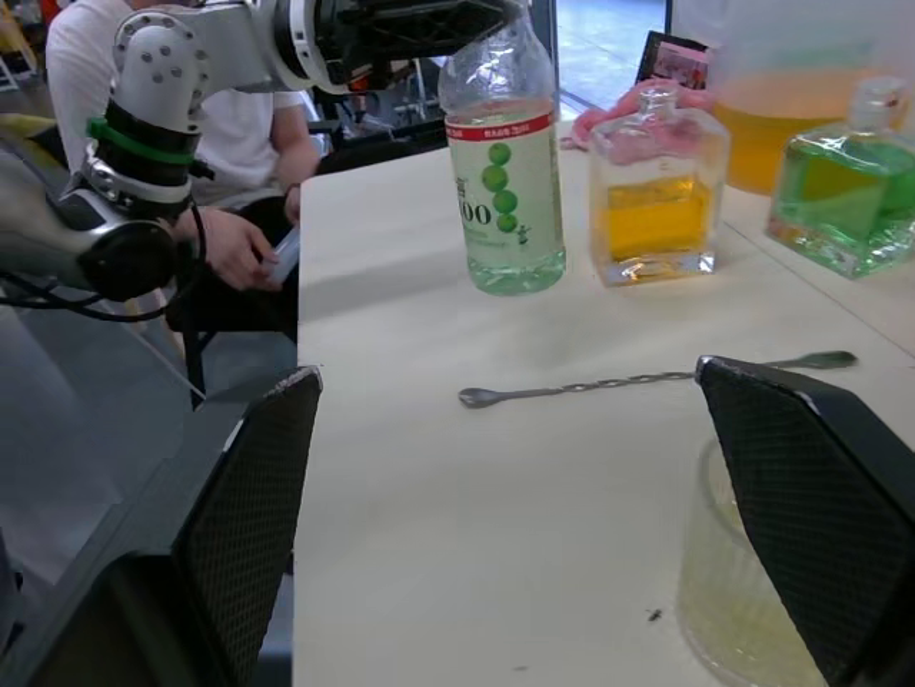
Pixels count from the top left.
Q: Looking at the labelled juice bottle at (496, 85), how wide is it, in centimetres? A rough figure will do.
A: About 7 centimetres across.
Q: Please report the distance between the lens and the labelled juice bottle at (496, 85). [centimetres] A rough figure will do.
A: 34 centimetres or so.
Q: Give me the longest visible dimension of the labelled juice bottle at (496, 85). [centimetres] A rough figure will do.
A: around 18 centimetres
